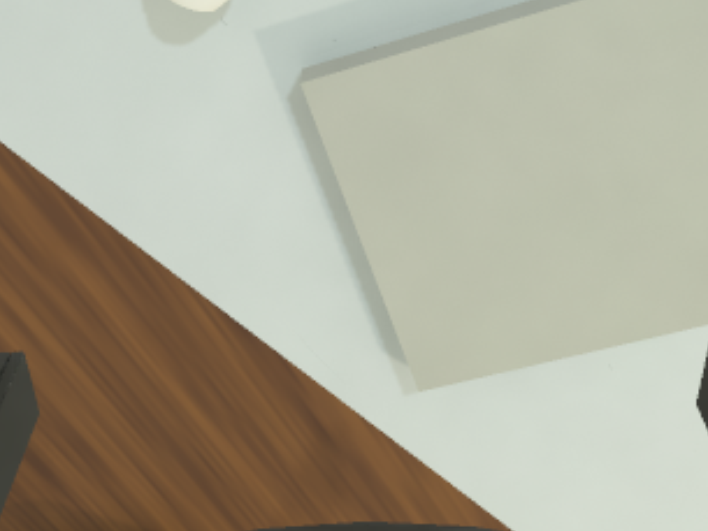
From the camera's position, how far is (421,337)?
0.882 feet

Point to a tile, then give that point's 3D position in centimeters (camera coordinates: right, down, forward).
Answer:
(560, 170), at (5.2, -2.4, 23.7)

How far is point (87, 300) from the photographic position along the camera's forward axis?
27.3 cm

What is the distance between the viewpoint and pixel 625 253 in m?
0.252

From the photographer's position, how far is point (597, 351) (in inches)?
11.14

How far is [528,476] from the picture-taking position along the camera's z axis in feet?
1.028

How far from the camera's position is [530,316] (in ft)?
0.867

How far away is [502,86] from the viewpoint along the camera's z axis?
224 mm

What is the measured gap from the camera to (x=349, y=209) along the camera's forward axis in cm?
24.4

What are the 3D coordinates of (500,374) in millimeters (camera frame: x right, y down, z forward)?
(44, 32, 288)
